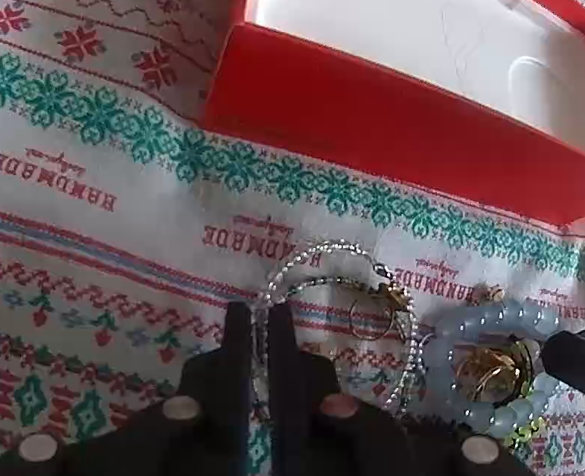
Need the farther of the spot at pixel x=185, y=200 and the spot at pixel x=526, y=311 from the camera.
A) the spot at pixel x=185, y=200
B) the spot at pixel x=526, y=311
B)
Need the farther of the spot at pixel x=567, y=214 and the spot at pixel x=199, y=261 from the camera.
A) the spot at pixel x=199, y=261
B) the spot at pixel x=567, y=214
B)
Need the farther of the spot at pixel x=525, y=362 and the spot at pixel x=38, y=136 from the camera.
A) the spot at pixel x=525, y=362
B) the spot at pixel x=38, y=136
A)
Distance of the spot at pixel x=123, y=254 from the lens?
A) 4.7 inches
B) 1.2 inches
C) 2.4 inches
A)
